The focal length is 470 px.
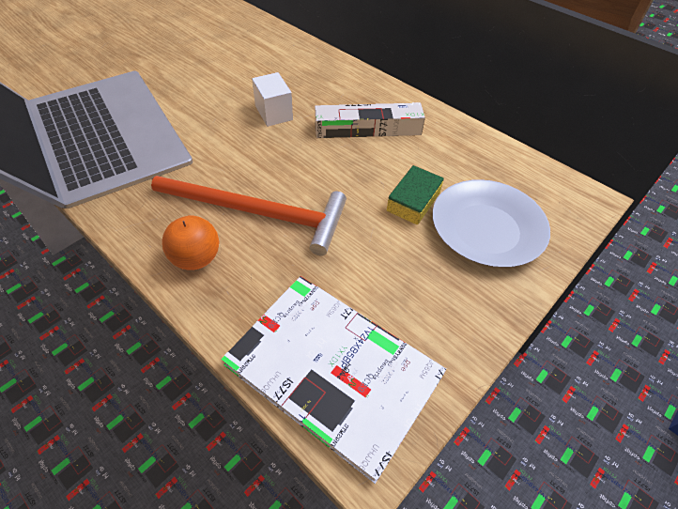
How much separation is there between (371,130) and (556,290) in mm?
410

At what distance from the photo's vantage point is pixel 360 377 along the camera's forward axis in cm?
55.7

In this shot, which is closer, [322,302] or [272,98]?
[322,302]

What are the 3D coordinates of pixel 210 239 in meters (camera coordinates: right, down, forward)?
(-0.174, -0.021, 0.633)

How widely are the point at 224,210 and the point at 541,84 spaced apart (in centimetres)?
72.2

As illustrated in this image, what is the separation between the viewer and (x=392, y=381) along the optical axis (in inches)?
21.88

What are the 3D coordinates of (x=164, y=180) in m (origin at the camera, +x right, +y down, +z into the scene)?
(-0.276, -0.117, 0.737)

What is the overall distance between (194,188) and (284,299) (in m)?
0.25

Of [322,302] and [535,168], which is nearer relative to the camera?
[322,302]

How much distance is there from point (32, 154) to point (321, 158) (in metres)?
0.47

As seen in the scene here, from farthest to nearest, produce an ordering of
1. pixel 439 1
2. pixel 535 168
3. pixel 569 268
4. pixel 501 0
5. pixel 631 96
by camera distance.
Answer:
1. pixel 439 1
2. pixel 501 0
3. pixel 631 96
4. pixel 535 168
5. pixel 569 268

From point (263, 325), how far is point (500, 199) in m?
0.42

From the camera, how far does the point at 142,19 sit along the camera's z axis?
43.26 inches

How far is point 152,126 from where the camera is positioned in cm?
84.0

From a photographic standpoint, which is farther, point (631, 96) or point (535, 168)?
point (631, 96)

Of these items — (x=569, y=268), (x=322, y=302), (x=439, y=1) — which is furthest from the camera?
(x=439, y=1)

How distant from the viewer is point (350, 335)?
1.938ft

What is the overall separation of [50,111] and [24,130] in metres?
0.10

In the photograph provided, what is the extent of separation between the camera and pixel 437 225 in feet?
2.29

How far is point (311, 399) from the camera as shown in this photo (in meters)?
0.54

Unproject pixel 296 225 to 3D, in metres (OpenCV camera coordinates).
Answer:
(-0.066, -0.044, 0.721)

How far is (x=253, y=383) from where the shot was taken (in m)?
0.55

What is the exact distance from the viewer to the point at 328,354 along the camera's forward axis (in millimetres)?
574
